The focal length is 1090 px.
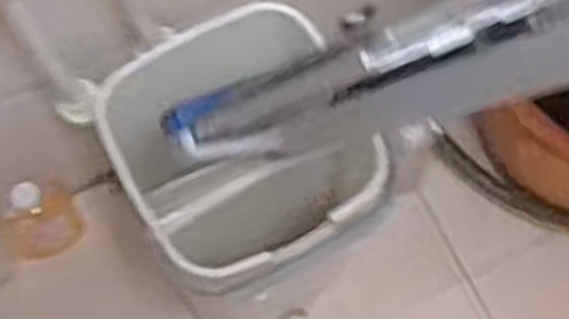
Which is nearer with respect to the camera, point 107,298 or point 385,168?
point 385,168

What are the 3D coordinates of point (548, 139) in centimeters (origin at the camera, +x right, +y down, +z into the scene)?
(25.8, -1.9, 106.5)

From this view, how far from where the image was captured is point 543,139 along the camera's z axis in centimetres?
106.6

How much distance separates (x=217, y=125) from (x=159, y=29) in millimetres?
242

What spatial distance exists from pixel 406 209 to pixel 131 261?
33.1 centimetres

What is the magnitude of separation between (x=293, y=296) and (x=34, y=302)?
302mm

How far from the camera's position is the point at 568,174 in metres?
1.126

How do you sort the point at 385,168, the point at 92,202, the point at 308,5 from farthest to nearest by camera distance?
the point at 92,202 > the point at 308,5 > the point at 385,168

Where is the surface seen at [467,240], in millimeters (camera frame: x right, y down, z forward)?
(220, 97, 1308)

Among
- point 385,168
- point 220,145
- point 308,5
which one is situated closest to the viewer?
point 220,145

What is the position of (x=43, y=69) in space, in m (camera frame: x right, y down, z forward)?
(-0.212, -0.079, 0.961)

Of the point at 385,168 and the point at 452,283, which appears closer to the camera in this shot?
the point at 385,168

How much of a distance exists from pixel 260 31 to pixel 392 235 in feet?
1.322

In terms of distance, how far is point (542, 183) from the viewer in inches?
47.18

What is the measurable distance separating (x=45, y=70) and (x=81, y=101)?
46 millimetres

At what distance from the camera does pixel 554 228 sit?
131.4cm

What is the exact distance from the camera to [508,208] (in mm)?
1317

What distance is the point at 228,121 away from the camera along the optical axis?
80.7 cm

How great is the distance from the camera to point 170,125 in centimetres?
81.4

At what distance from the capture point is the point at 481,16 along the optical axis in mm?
456

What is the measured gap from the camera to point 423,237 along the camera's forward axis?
4.264 ft

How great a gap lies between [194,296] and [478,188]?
363 mm

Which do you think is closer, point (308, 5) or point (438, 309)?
point (308, 5)
